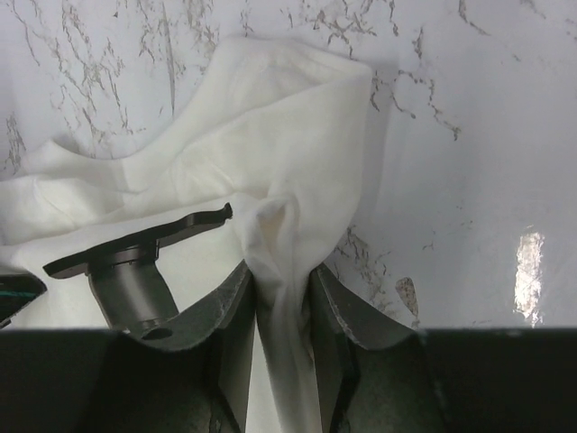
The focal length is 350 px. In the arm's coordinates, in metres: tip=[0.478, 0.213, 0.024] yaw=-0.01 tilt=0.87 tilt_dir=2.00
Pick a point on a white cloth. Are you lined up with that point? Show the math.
White cloth: pixel (267, 139)
Where the gripper would land if lowered vertically: (292, 261)
Offset right in the image ≈ -0.003 m
Offset up in the image ≈ 0.052 m
Image right, in the arm's axes = (cos(yaw), sin(yaw)) = (cos(-0.01), sin(-0.01)) = (1.000, -0.010)
Image up, in the arm's axes = (-sin(yaw), cos(yaw)) = (0.010, 1.000)
Move = offset right · image right + offset up · image up = -0.003 · (1.000, -0.010) + 0.052 · (0.010, 1.000) = (-0.002, 0.052) m
Goal = tip + move = (0.478, 0.213) + (-0.002, 0.052) = (0.476, 0.265) m
Length of the move = √((-0.002)² + 0.052²) = 0.052 m
Lined up (within 0.02 m)? 0.052 ≥ 0.02, so no
